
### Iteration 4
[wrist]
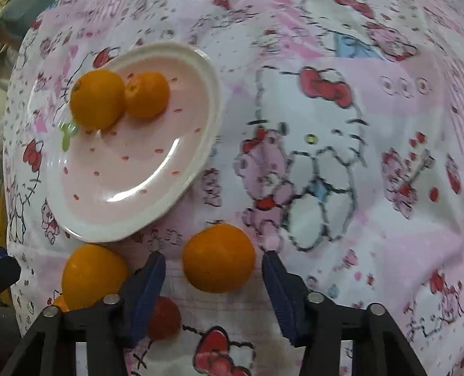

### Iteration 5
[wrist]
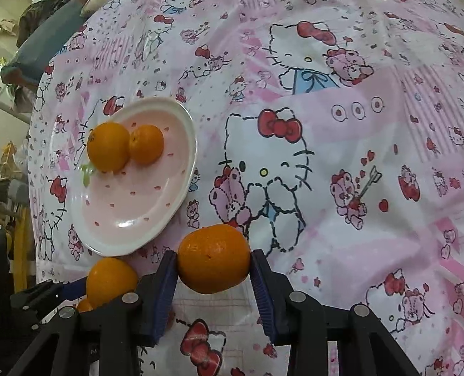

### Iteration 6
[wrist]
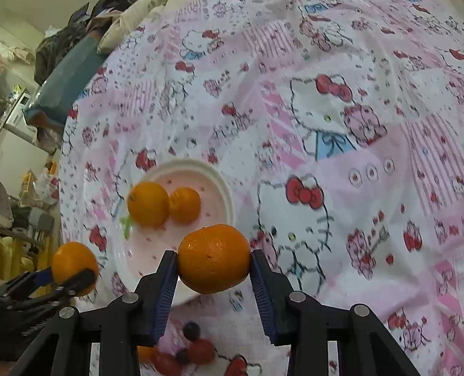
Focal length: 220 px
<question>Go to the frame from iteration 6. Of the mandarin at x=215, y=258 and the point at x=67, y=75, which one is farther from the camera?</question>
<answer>The point at x=67, y=75.</answer>
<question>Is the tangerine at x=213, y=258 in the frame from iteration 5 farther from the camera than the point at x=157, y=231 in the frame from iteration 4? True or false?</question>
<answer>False.</answer>

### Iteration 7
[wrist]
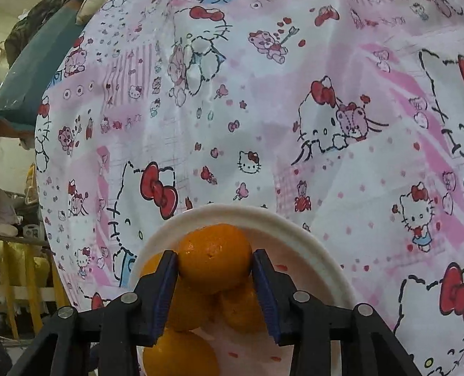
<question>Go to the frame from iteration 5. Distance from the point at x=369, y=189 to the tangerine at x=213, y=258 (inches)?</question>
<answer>5.4 inches.</answer>
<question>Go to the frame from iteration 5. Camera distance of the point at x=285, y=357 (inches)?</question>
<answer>5.0 inches.</answer>
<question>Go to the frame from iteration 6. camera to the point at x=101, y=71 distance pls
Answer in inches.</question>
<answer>17.7 inches.</answer>
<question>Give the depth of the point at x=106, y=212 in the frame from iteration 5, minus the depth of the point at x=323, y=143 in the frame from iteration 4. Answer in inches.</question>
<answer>4.3 inches.</answer>
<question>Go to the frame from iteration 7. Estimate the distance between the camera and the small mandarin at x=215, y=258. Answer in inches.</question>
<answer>4.2 inches.</answer>
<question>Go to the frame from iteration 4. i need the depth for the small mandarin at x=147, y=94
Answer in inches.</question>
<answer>6.4 inches.</answer>
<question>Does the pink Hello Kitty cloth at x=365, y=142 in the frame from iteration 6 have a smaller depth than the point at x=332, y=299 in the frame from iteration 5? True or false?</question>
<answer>False.</answer>
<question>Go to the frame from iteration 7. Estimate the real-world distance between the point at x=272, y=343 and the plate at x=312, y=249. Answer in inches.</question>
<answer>3.2 inches.</answer>
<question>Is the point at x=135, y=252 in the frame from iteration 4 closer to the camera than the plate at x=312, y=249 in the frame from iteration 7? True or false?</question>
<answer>False.</answer>
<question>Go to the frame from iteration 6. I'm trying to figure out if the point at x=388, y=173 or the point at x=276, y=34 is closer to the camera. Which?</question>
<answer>The point at x=388, y=173.</answer>
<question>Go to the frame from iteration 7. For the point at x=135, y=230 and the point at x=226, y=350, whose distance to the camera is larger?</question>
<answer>The point at x=135, y=230.</answer>
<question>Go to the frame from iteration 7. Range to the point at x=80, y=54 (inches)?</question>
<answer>10.2 inches.</answer>
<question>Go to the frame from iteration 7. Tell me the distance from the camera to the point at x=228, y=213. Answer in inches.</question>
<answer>5.7 inches.</answer>
